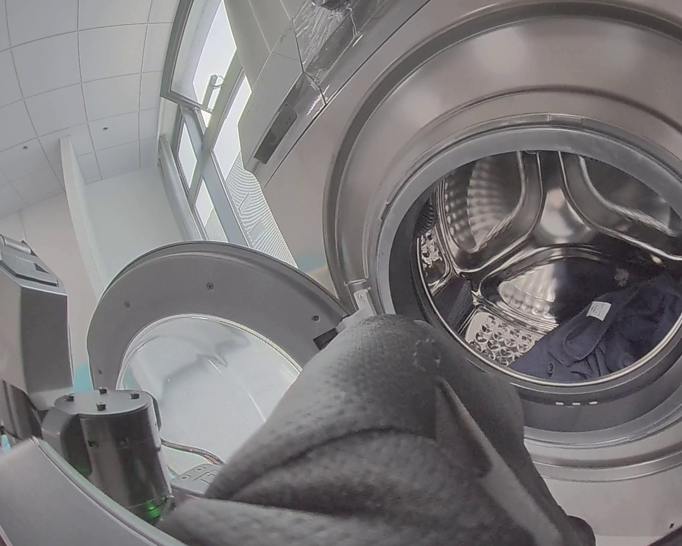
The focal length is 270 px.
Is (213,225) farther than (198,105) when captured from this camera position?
Yes

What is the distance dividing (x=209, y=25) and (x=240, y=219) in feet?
5.922

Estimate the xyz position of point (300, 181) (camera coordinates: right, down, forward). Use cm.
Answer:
(-5.0, -10.5, 31.0)

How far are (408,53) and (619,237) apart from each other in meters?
0.414

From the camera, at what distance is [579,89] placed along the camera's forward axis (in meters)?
0.090

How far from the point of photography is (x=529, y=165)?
341 millimetres

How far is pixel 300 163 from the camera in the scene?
0.294 metres

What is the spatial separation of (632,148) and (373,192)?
0.209m

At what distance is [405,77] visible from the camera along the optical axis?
16.7cm

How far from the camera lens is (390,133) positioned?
20.6 cm

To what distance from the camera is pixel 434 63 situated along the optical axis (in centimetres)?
14.6

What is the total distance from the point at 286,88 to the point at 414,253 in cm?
23.3

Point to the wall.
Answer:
(125, 211)

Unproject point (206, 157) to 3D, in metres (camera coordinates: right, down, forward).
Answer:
(-1.442, -1.130, 2.613)

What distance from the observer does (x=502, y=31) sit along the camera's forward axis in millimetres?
102

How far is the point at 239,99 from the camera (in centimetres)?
178.7

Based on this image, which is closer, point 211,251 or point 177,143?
point 211,251

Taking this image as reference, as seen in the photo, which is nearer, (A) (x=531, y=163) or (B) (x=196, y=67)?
(A) (x=531, y=163)
